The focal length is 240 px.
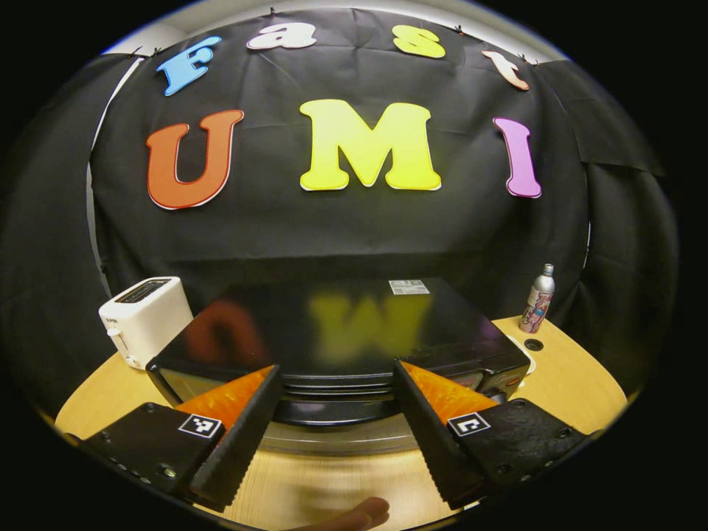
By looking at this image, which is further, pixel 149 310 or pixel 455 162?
pixel 455 162

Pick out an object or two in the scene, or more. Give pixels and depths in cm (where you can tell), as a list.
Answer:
- electric oven [341, 332]: 19.7 cm
- wooden tabletop [563, 383]

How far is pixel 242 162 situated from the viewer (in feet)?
1.528

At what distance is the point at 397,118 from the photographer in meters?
0.471

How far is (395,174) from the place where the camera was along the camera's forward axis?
1.667 ft

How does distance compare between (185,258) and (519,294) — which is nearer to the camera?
(185,258)

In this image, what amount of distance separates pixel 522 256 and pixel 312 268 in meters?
0.615

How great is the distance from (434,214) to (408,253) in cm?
12.1

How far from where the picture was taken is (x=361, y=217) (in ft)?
1.727

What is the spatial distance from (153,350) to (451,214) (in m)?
0.717

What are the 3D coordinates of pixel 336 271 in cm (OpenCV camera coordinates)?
(-4.0, 1.4, 54.2)

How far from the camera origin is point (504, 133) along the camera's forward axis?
0.471 metres

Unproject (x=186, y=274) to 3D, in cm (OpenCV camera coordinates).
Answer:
(-43.3, 2.5, 49.8)

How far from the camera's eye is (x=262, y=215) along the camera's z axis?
1.646ft

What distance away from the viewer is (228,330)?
190mm

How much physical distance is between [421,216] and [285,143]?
1.234ft

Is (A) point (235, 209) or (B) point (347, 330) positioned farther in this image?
(A) point (235, 209)

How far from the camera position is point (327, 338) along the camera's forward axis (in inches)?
7.37
